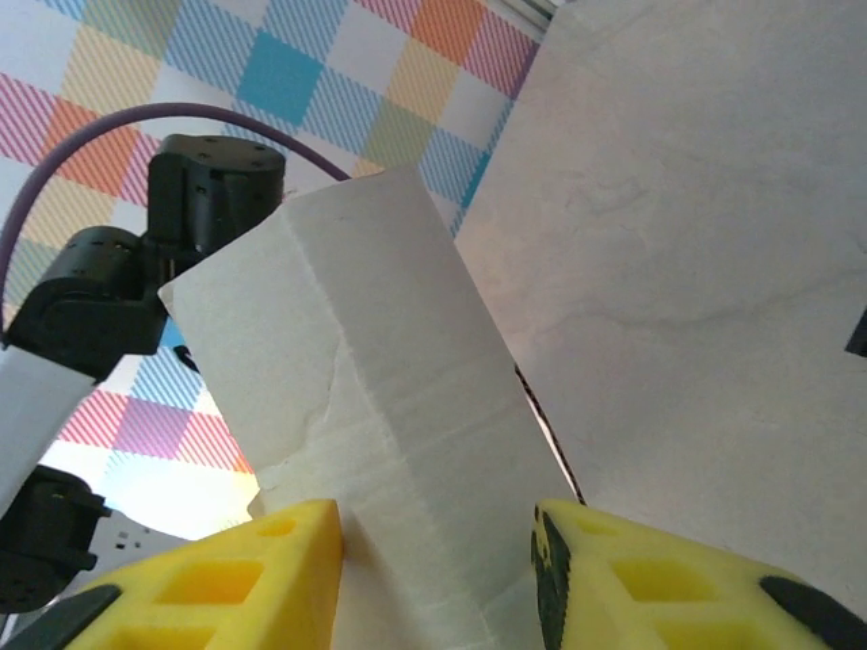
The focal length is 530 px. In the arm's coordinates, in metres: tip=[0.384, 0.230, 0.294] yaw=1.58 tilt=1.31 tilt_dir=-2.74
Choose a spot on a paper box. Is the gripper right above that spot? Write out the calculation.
Paper box: pixel (350, 352)
Where the gripper would land: (483, 537)
Gap right in the image ≈ -0.003 m
Gap up in the image ≈ 0.032 m
Image right, in the arm's axes = (cos(yaw), sin(yaw)) = (cos(1.58), sin(1.58)) = (-0.009, 1.000)
Image up, in the arm's axes = (-sin(yaw), cos(yaw)) = (-1.000, -0.009)
Move = gap right * image right + gap up * image up = -0.003 * (-0.009, 1.000) + 0.032 * (-1.000, -0.009) = (-0.032, -0.003) m
Target = tip + move = (0.384, 0.230) + (-0.032, -0.003) = (0.352, 0.227) m
Length of the move = sqrt((-0.032)^2 + (-0.003)^2) = 0.032 m
Lined up (within 0.02 m)? 0.032 >= 0.02, so no
